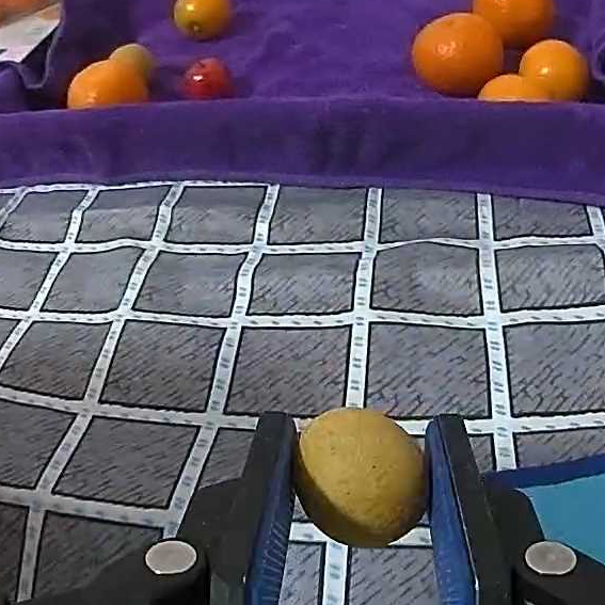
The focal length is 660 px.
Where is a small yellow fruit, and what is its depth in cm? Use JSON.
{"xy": [362, 466], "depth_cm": 10.3}
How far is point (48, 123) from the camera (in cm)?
26.4
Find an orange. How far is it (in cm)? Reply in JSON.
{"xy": [457, 52], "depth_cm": 28.1}
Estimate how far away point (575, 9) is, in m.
0.348
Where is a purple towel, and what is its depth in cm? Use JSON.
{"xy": [327, 106], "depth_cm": 24.1}
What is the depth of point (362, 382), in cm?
19.5
